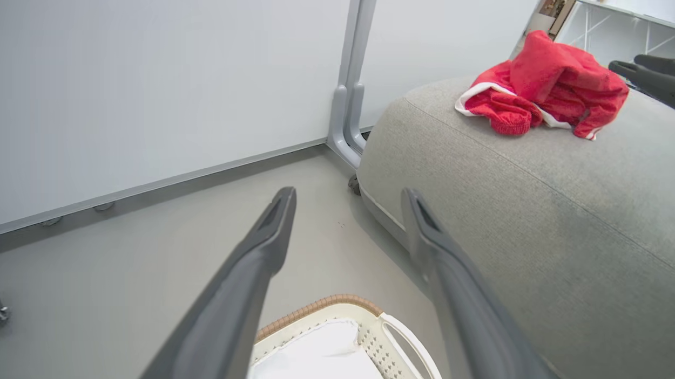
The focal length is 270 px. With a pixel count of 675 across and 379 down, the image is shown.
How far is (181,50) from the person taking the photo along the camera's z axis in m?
0.434

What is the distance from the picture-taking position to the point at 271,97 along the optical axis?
0.594m

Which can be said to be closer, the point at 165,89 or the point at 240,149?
the point at 165,89

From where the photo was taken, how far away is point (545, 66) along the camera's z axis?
34.0cm

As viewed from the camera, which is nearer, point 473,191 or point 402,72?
point 473,191

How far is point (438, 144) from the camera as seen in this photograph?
16.48 inches

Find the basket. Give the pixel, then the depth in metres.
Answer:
(318, 306), 0.355 metres

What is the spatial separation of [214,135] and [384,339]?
1.660 ft

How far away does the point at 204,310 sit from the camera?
0.197 ft

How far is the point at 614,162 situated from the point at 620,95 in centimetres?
10.0

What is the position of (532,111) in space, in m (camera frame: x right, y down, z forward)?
(0.284, -0.114, 0.369)

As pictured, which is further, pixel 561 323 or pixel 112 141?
pixel 112 141

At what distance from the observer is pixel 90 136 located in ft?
1.404

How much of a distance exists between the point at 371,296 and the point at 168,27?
1.938 feet

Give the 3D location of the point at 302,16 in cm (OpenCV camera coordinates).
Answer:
(-7.1, -35.5, 52.3)

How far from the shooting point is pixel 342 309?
372mm

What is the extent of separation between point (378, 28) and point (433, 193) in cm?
48.0

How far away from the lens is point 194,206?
61.2 cm

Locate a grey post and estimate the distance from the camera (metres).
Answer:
(345,104), 0.749 metres
